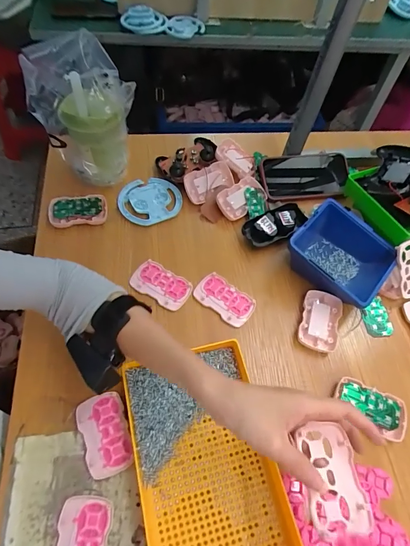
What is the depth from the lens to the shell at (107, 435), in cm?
40.3
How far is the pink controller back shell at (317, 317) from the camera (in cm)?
49.3
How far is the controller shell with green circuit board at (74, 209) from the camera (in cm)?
56.1
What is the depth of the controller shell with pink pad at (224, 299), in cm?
50.6
